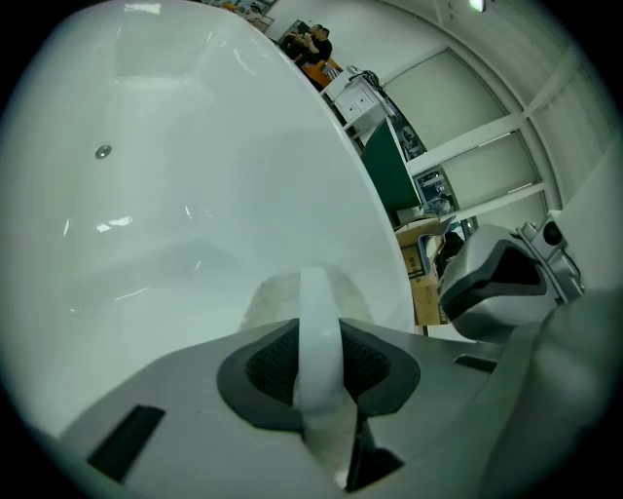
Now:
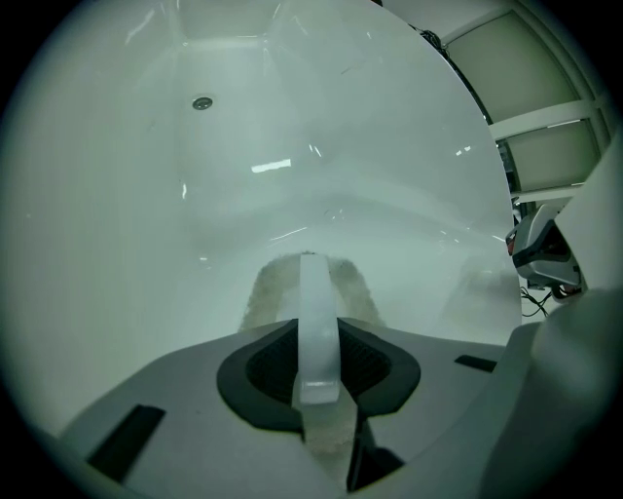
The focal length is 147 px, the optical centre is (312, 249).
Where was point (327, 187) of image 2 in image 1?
[197, 238]
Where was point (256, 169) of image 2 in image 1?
[131, 222]
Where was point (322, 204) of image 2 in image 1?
[188, 257]
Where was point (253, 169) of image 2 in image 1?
[129, 222]
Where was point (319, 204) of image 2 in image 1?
[185, 257]
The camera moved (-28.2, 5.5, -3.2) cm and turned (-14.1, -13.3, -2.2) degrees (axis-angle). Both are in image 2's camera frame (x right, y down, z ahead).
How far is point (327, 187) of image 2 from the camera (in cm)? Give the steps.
In image 1: (197, 238)
Lens distortion: too large to triangulate
Depth ≈ 43.4 cm
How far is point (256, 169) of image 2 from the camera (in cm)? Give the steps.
In image 1: (131, 222)
Lens distortion: too large to triangulate
Depth ≈ 36.4 cm
